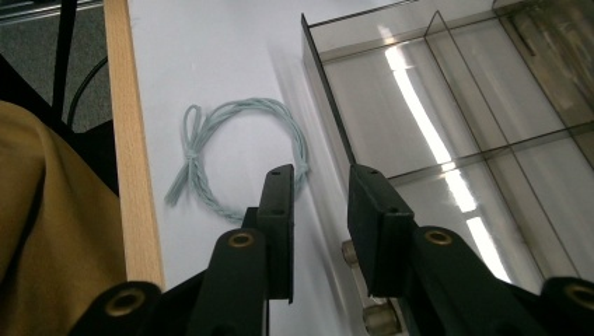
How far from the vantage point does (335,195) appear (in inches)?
5.47

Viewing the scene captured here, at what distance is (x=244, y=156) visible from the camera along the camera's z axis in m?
0.145

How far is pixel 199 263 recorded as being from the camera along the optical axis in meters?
0.130

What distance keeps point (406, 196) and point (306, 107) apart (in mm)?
64

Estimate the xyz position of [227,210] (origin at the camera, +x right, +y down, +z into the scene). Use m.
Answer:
(-0.031, 0.019, 0.137)

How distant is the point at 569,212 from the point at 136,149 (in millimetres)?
215

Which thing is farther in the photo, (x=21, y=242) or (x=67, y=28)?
(x=67, y=28)

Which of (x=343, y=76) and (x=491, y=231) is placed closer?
(x=491, y=231)

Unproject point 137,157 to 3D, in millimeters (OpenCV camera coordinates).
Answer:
(-86, -6, 165)

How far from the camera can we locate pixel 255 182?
141 millimetres

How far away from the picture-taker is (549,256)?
13.0 cm

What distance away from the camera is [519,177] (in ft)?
0.462

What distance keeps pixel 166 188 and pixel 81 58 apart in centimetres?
107.6

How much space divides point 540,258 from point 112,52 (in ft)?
0.827

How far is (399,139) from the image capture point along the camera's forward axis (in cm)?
14.7

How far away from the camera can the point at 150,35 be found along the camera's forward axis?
167 millimetres

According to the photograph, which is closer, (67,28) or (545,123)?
(545,123)
